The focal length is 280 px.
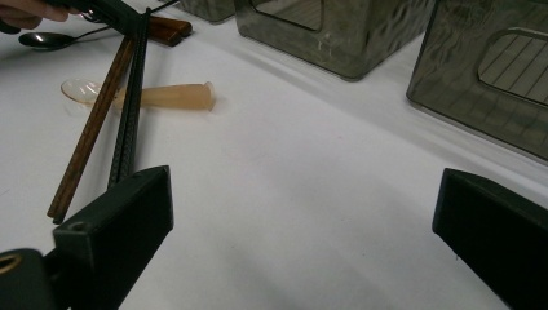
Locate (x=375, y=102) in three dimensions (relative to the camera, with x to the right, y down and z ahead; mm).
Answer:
(73, -38, 202)

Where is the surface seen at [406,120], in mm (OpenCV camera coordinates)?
(88, -23, 186)

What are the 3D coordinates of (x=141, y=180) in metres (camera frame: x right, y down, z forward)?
(-0.036, 0.007, 0.076)

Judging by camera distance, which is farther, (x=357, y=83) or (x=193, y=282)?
(x=357, y=83)

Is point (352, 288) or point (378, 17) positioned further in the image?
point (378, 17)

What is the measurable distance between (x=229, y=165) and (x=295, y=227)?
0.194 ft

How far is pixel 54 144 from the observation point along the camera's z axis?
0.211 metres

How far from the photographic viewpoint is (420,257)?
12.9cm

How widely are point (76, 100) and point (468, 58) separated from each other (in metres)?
0.292

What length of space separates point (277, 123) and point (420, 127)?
3.72 inches

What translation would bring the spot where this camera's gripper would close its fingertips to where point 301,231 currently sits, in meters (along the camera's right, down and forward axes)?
(0.006, 0.033, 0.032)

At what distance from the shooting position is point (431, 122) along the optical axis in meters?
0.183

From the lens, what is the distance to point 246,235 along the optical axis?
146 millimetres

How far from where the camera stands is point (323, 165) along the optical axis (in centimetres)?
17.0

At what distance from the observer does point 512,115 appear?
155 millimetres

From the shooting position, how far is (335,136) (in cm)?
18.4

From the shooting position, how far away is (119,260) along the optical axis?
6.3cm

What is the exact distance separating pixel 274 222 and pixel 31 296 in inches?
4.43

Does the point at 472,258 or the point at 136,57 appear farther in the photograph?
the point at 136,57

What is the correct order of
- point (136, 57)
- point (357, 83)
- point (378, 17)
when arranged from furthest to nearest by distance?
point (136, 57), point (357, 83), point (378, 17)

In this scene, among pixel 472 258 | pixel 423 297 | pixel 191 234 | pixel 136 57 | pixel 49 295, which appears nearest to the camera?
pixel 49 295

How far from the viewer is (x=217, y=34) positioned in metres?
0.299

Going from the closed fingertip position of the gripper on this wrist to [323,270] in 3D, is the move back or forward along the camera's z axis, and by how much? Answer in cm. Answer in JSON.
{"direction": "forward", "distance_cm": 1.8}

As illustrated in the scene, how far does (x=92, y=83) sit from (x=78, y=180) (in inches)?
4.80

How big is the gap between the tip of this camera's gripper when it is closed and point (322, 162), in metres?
0.063

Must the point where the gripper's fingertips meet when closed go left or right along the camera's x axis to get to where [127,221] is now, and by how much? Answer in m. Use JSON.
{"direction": "left", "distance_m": 0.043}

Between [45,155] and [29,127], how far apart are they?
48 millimetres
